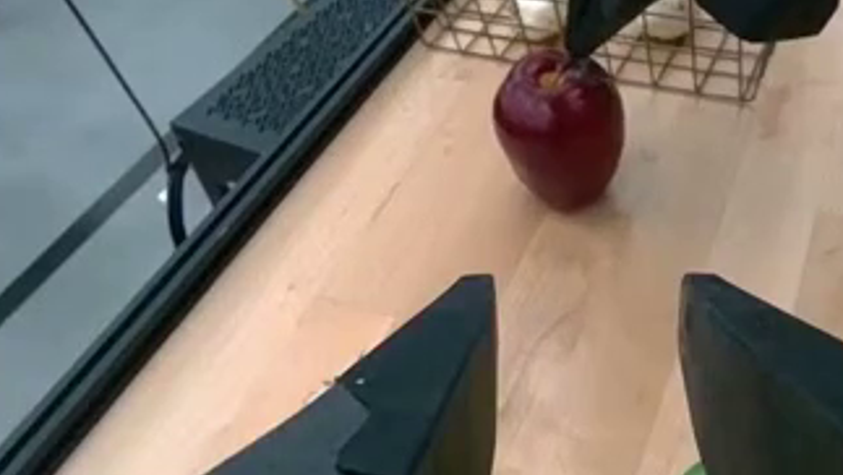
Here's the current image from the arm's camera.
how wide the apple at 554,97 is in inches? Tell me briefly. Maybe 3.2 inches.
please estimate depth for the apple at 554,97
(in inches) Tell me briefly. Roughly 17.5 inches from the viewpoint.
